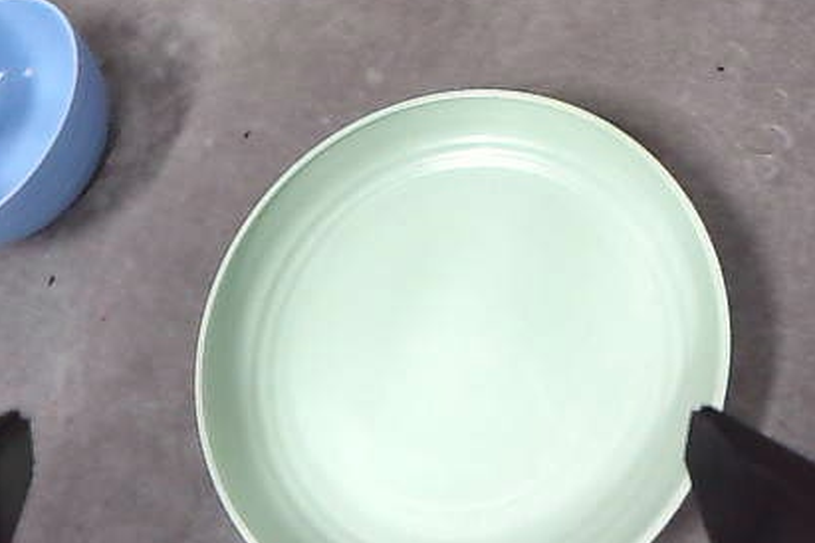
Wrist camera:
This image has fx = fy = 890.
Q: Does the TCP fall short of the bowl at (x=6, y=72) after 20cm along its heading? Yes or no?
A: yes
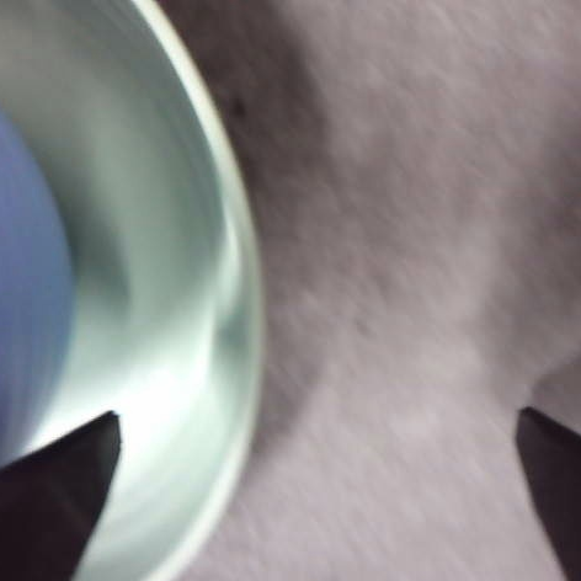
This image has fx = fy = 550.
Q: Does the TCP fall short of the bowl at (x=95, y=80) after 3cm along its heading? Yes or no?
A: yes
